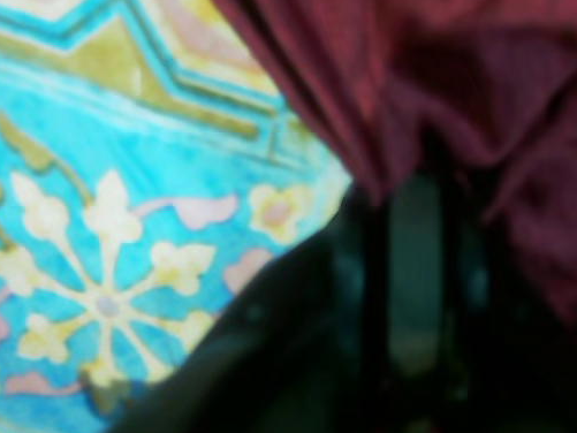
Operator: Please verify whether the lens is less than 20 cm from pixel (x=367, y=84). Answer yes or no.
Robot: Yes
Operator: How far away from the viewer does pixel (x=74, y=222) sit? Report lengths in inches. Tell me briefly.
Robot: Measured from the camera, pixel (x=74, y=222) is 5.8 in away.
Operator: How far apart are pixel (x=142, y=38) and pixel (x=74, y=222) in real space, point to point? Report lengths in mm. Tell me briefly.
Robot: From pixel (x=142, y=38) to pixel (x=74, y=222) it is 44 mm.
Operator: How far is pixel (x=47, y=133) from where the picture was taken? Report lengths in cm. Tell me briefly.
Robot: Relative to the camera, pixel (x=47, y=133) sits at a depth of 14.1 cm.
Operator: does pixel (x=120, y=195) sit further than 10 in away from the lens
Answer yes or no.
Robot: No
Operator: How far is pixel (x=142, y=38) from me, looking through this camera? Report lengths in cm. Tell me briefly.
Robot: The distance between the lens and pixel (x=142, y=38) is 12.7 cm.
